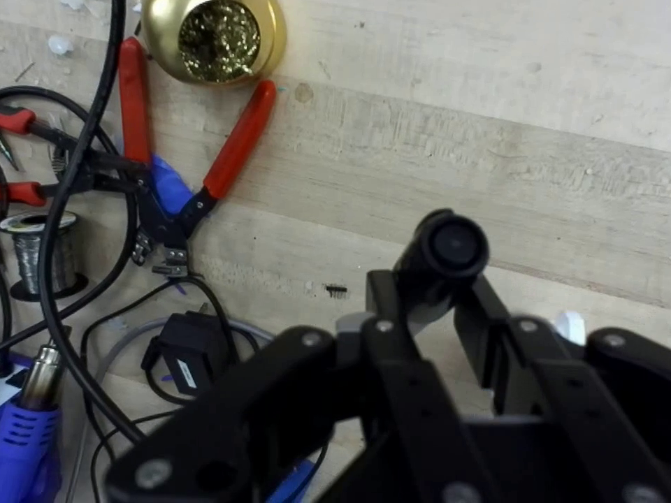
the spot at pixel (28, 195) or the dark marker at pixel (449, 246) nearer to camera Answer: The dark marker at pixel (449, 246) is the nearer one.
Say how far the spot at pixel (164, 331) is from the dark marker at pixel (449, 246). Answer: Roughly 10.7 inches.
I need to know which is nearer the camera, the spot at pixel (434, 261) or the spot at pixel (312, 244). Answer: The spot at pixel (434, 261).
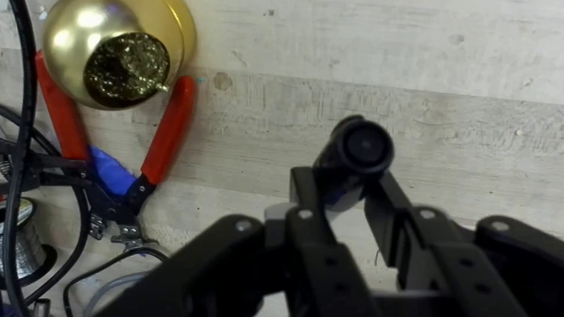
the spot at pixel (495, 81) or the solder spool at pixel (28, 254) nearer to camera Answer: The spot at pixel (495, 81) is the nearer one.
Say how far the desk at pixel (414, 56) is from the solder spool at pixel (28, 254). Answer: Roughly 13.0 inches.
I need to know which is nearer the camera, the spot at pixel (545, 244) or the desk at pixel (414, 56). Answer: The spot at pixel (545, 244).
